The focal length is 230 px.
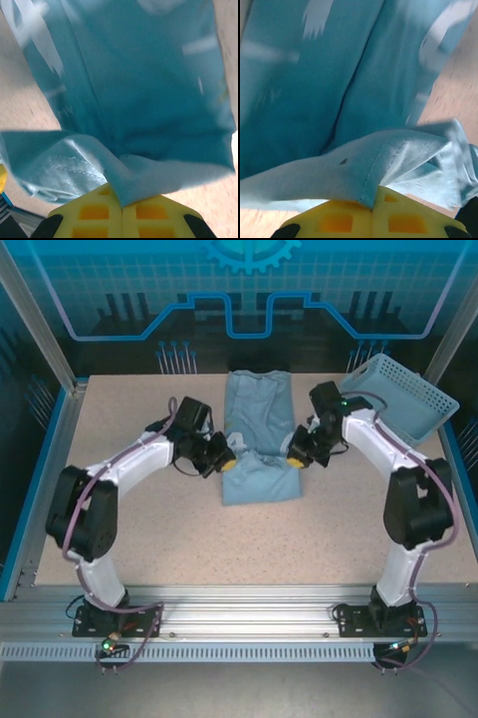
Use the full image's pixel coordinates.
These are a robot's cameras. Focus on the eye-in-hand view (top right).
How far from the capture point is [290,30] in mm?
147

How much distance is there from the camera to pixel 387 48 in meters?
0.20

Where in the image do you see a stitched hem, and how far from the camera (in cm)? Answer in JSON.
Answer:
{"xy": [377, 171], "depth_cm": 8.5}

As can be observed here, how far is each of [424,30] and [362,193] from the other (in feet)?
0.64

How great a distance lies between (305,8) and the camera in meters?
0.15

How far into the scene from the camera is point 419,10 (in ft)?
0.69

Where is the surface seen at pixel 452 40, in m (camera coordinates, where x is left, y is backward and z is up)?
(-0.110, -0.265, 0.092)

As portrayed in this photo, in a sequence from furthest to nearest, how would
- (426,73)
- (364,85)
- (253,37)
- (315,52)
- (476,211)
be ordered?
(476,211), (426,73), (364,85), (315,52), (253,37)

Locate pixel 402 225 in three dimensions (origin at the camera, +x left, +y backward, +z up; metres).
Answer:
(-0.013, -0.070, -0.033)

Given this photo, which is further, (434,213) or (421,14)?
(421,14)

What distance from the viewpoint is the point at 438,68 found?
0.887ft

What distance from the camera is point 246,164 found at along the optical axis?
0.545ft

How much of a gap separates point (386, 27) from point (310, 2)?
72 millimetres

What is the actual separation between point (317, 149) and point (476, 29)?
254 millimetres

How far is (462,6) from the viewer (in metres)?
0.25

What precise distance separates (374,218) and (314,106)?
0.13 metres

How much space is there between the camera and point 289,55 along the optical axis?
0.15m

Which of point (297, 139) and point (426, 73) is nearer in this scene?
point (297, 139)
